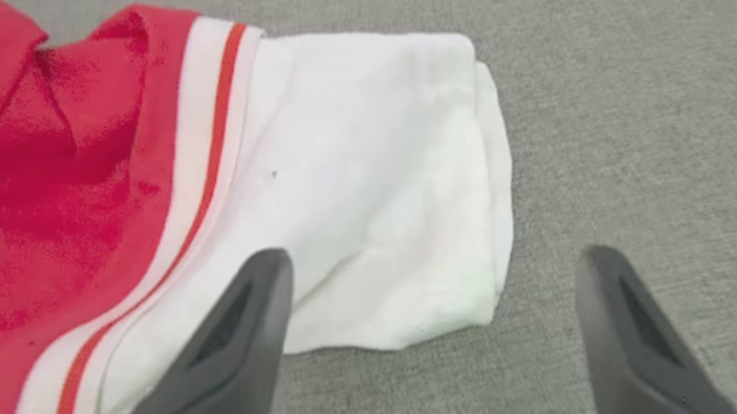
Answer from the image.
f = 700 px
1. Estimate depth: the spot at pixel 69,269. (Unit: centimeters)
18.9 cm
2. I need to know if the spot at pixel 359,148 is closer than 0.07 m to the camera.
No
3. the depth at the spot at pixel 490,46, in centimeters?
24.0 cm
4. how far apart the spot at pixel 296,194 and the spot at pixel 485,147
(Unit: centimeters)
5.2 cm
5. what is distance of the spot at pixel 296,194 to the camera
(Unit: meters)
0.171 m
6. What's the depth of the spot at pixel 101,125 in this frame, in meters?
0.189 m
